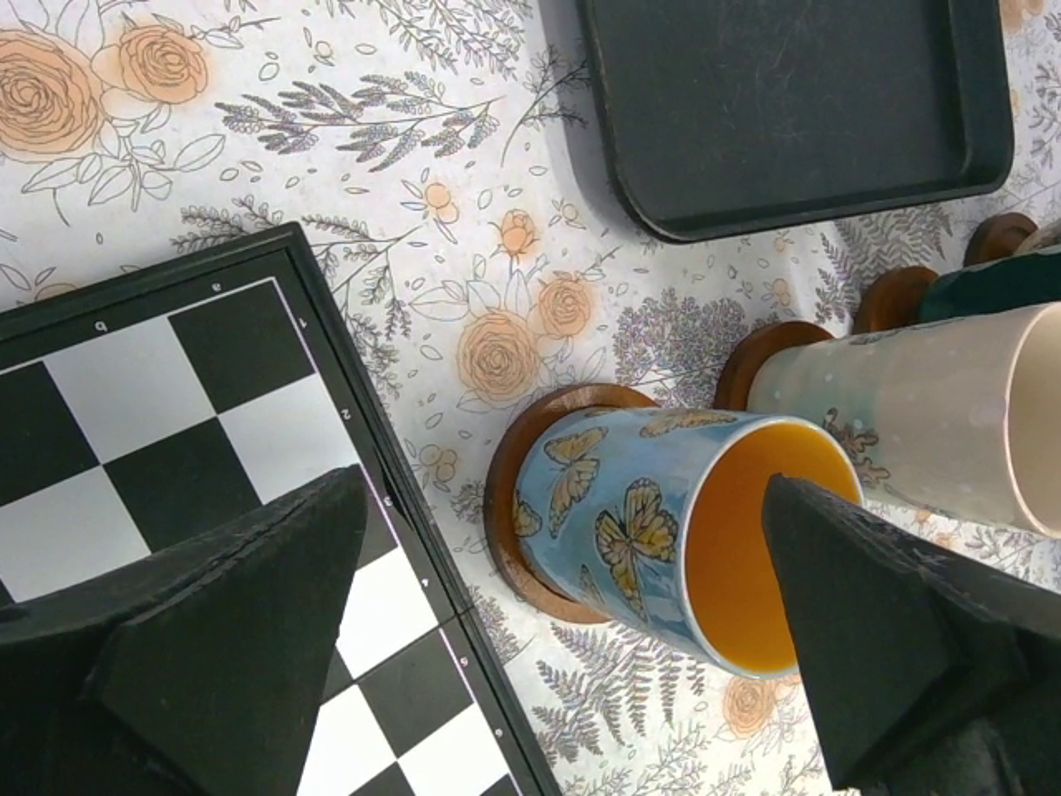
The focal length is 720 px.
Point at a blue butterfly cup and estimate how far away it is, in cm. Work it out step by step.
Position in the image: (644, 480)
Opposite edges: (636, 626), (718, 412)
Apparent span = √((718 - 636)² + (626 - 412)²) = 229 px
Actual span ≈ 7.5 cm
Distance = focal length · actual span / apparent span = 720 · 7.5 / 229 = 23.6 cm
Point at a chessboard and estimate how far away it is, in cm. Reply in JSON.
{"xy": [96, 422], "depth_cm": 21.6}
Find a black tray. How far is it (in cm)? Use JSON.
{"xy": [799, 111], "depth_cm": 40.6}
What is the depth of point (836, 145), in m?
0.42
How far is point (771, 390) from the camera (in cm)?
36.1
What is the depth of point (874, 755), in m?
0.10
